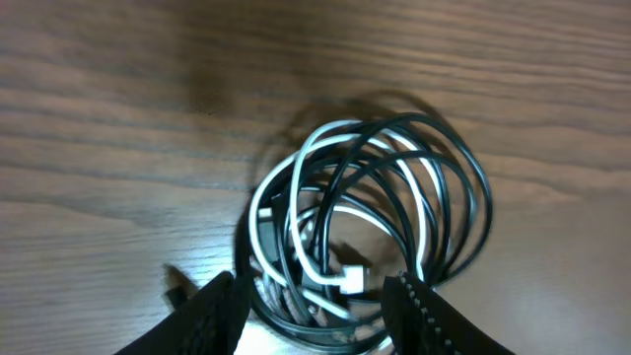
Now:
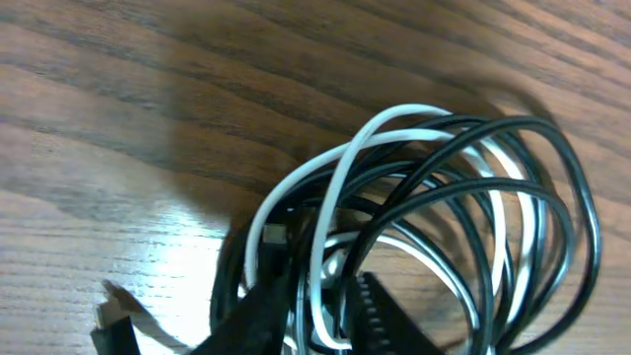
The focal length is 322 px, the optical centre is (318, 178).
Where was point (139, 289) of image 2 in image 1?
[186, 269]
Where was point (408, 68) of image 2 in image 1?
[326, 99]
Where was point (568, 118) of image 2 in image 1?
[442, 107]
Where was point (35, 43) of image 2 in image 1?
[112, 131]
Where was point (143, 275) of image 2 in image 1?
[188, 259]
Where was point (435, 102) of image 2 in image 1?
[350, 116]
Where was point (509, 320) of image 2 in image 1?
[440, 250]
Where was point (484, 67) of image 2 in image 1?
[374, 88]
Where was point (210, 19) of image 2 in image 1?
[204, 97]
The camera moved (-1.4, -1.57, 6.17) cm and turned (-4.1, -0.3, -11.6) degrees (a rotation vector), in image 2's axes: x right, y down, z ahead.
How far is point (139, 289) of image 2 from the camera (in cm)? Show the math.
In image 1: (186, 269)
Lens distortion: small
Corrected for the turn = (186, 269) rotated by (4.1, 0.3, 11.6) degrees = (177, 217)
Parallax in y = 217 − 289 = -72 px
Pixels from centre = 217 − 178 = 39 px
Depth = (focal length × move down − pixels from centre × move ahead) ÷ parallax = (322 × (-1.57) − 39 × 6.17) ÷ (-72) = (-505.54 − 240.63) ÷ (-72) = -746.17 ÷ (-72) = 10.4 cm
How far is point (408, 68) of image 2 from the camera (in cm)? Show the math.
In image 1: (326, 99)
Lens distortion: small
Corrected for the turn = (326, 99) rotated by (4.1, 0.3, 11.6) degrees = (346, 78)
Parallax in x = 346 − 408 = -62 px
Pixels from centre = 346 − 318 = 28 px
Depth = (focal length × move right − pixels from centre × move ahead) ÷ parallax = (322 × (-1.4) − 28 × 6.17) ÷ (-62) = (-450.8 − 172.76) ÷ (-62) = -623.56 ÷ (-62) = 10.1 cm
